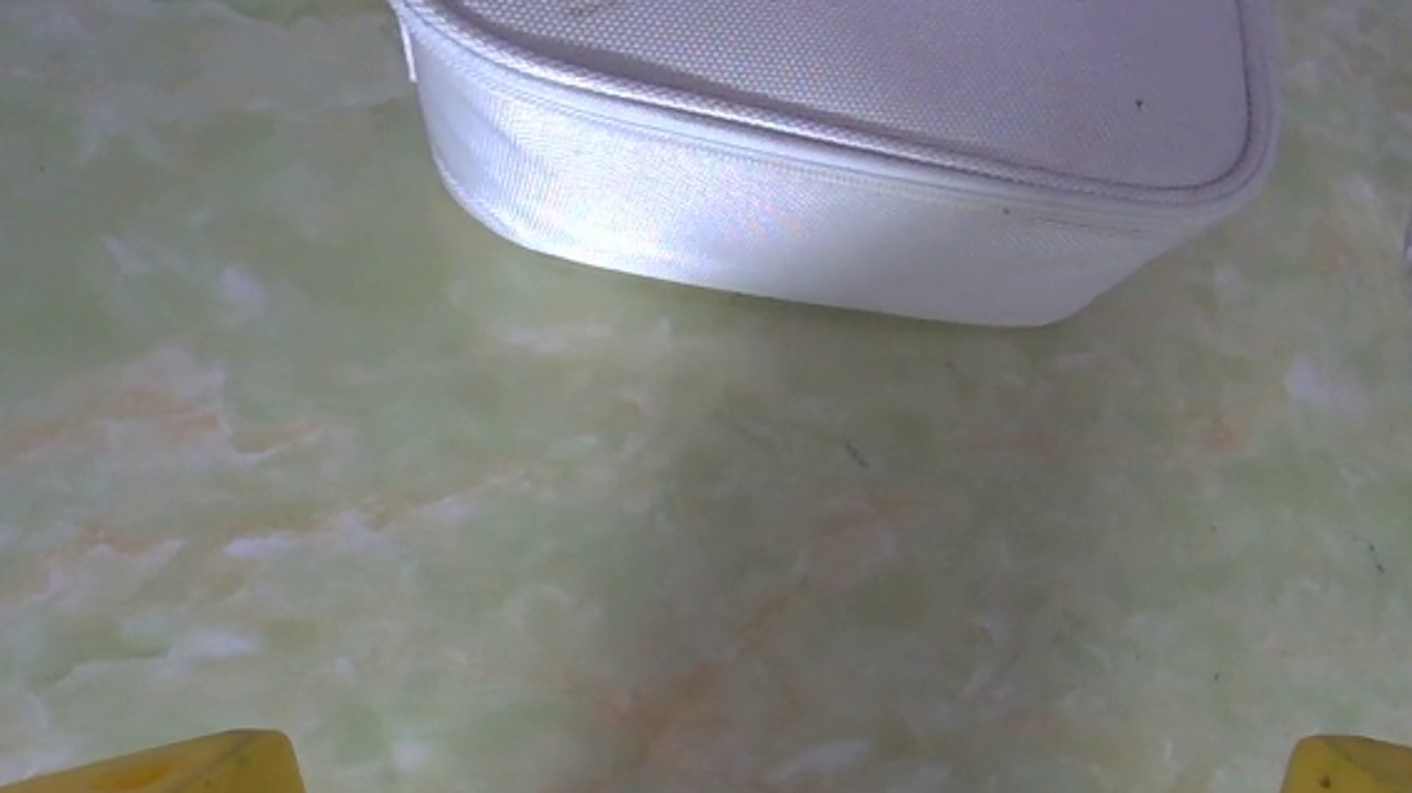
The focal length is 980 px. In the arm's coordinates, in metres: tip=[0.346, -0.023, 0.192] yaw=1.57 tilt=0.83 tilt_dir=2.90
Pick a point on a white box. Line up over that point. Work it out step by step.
White box: at (826, 68)
Spot straight below the gripper: (620, 711)
Gap right in the picture ≈ 0.029 m
Gap up in the picture ≈ 0.139 m
Picture right, in the arm's axes = (cos(yaw), sin(yaw)) = (cos(1.57), sin(1.57)) = (0.001, 1.000)
Picture up, in the arm's axes = (-sin(yaw), cos(yaw)) = (-1.000, 0.001)
Move = gap right × picture right + gap up × picture up = 0.029 × (0.001, 1.000) + 0.139 × (-1.000, 0.001) = (-0.139, 0.029) m
Goal = tip + move = (0.346, -0.023) + (-0.139, 0.029) = (0.207, 0.006) m
Length of the move = √((-0.139)² + 0.029²) = 0.142 m
Lined up already (within 0.02 m)? 0.142 ≥ 0.02, so no
